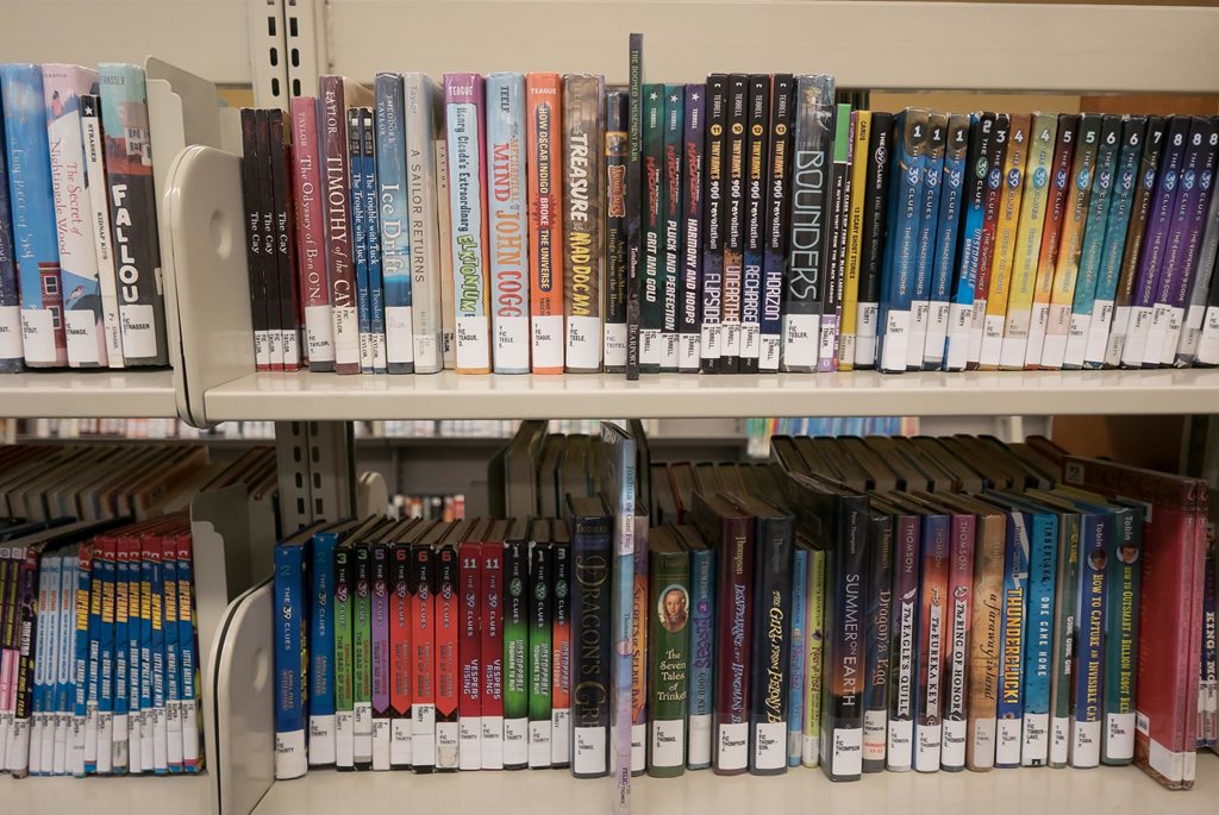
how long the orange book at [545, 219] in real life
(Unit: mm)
216 mm.
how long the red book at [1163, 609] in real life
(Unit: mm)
240 mm.
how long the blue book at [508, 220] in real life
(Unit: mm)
216 mm.
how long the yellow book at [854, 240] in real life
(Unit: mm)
192 mm.
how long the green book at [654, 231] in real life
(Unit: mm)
207 mm.
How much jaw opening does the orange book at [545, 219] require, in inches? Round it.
1 in.
